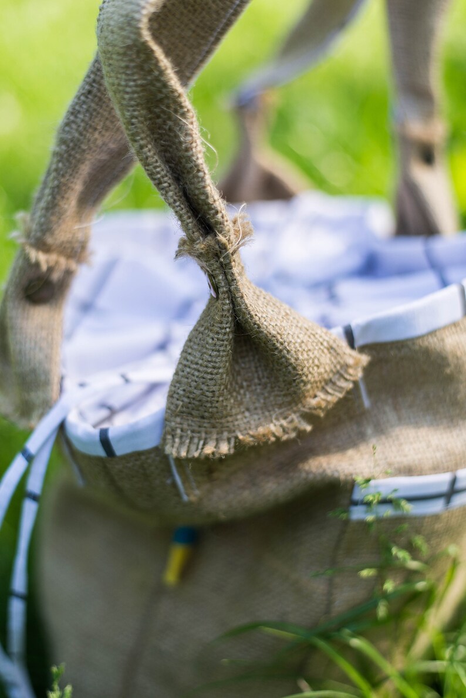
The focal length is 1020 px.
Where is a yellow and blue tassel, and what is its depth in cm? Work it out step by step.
Location: (179, 554)
Endpoints: (169, 586), (189, 526)
Size in the image = √((189 − 169)² + (586 − 526)²) = 63 px
Physical size ≈ 2.8 cm
Distance from the camera = focal length × physical size / size in the image = 1020 × 2.8 / 63 = 45.3 cm
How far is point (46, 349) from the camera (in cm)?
42.8
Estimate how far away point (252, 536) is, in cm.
44.8
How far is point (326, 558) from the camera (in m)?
0.427
